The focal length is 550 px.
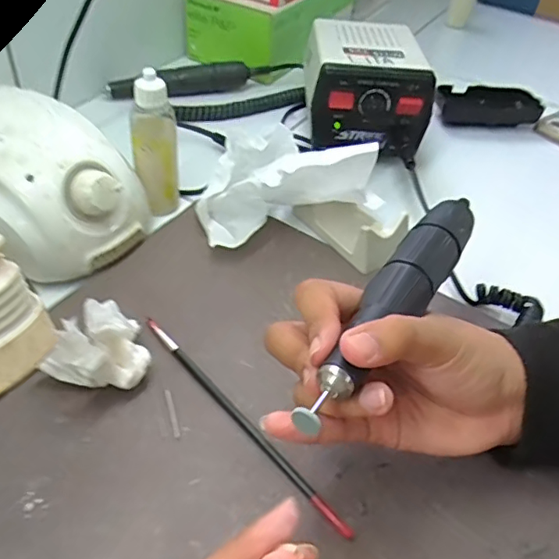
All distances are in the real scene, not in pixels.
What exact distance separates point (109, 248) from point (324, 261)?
0.151 metres

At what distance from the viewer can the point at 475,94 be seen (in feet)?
1.960

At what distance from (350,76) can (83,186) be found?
9.16 inches

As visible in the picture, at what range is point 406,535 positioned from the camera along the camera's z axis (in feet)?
0.862

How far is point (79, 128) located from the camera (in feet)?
1.204

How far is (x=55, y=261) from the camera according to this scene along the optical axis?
345 mm

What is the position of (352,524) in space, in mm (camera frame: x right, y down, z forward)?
(35, 118, 264)

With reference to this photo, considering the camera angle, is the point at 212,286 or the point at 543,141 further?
the point at 543,141

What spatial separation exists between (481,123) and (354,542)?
0.458 meters

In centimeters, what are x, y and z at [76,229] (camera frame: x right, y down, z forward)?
(-12.7, -3.2, 34.4)

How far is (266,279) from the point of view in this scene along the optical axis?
1.245 ft

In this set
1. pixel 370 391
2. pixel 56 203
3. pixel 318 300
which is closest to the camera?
pixel 370 391

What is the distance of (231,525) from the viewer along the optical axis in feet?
0.846

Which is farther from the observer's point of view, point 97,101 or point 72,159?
point 97,101

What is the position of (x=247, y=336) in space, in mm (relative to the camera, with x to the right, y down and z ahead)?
(-20, 35, 341)

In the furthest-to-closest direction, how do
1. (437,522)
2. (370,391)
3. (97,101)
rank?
(97,101) → (437,522) → (370,391)

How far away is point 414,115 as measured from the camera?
46.5 centimetres

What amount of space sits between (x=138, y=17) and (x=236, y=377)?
0.471 m

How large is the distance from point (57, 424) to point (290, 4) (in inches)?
19.19

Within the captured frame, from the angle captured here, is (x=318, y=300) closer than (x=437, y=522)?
Yes

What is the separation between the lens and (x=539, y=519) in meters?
0.273

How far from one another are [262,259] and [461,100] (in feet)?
1.080

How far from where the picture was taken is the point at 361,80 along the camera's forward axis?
0.444m
